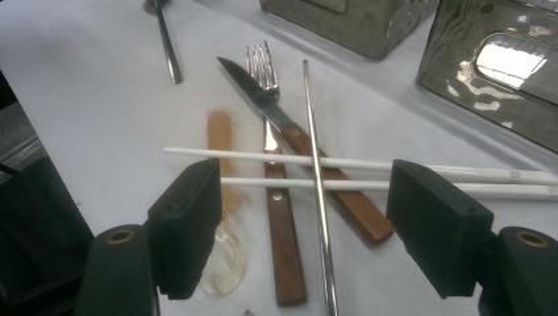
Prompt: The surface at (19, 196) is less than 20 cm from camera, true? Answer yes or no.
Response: No

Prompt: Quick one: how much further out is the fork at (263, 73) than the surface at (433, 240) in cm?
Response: 17.4 cm

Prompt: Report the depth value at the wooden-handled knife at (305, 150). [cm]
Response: 19.1 cm

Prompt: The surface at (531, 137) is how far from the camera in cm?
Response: 17.9 cm

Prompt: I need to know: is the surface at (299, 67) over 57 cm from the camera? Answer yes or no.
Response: No

